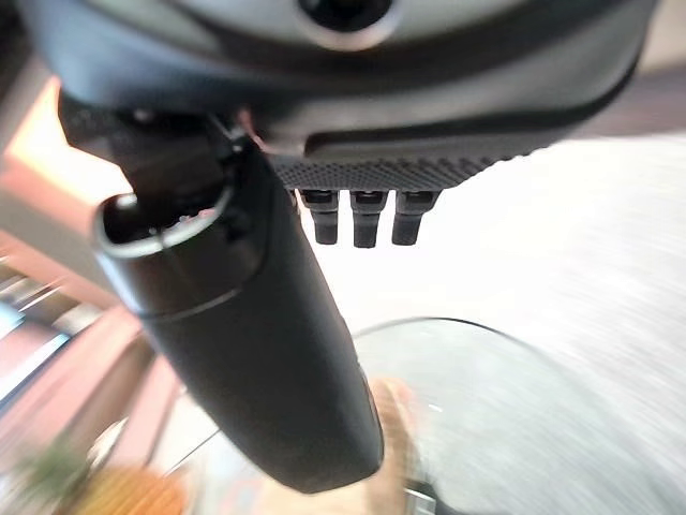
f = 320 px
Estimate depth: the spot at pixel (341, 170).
About 73 millimeters
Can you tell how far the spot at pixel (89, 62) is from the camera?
About 47 millimeters
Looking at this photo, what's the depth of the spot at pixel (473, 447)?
About 213 millimeters
